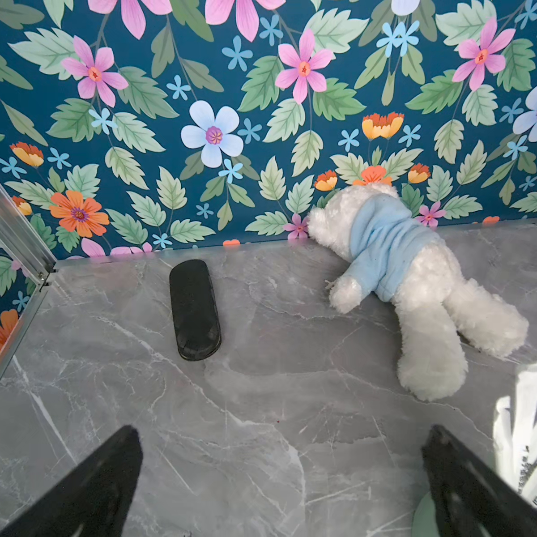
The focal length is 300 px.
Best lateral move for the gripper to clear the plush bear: left.
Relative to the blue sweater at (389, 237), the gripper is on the left.
